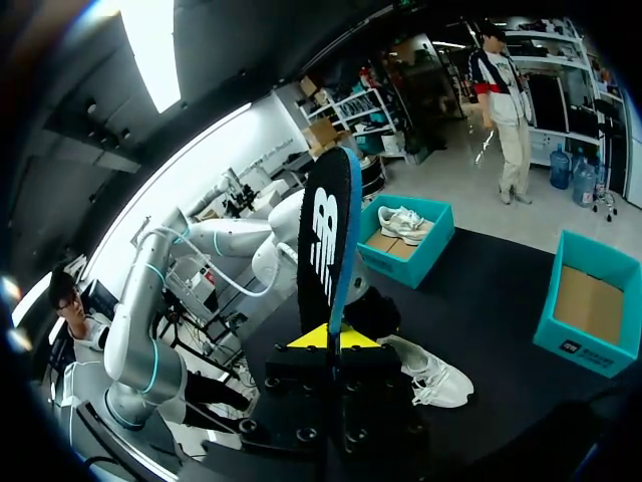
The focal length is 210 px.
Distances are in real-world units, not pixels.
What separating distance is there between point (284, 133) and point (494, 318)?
514.9 centimetres

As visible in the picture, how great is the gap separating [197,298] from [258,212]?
1101 millimetres

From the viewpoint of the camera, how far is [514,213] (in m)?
1.463

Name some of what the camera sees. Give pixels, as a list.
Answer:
- insole (326, 242)

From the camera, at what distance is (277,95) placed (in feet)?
12.795

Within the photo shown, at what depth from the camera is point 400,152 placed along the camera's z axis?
318.1 centimetres

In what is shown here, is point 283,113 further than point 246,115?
Yes

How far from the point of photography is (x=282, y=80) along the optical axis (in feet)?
12.111

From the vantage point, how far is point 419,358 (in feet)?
1.318

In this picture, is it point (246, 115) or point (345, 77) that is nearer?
point (345, 77)

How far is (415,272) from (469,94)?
719.5 centimetres

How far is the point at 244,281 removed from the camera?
51.33 inches

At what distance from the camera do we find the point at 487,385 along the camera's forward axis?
1.072 ft

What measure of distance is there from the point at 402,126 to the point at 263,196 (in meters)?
2.365

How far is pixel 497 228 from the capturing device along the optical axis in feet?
4.880

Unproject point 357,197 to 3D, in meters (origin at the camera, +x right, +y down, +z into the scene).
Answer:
(0.010, -0.023, 0.094)

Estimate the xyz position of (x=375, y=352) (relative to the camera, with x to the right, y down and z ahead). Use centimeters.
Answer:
(1.8, 4.7, 8.5)

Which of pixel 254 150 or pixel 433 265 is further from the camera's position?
pixel 254 150
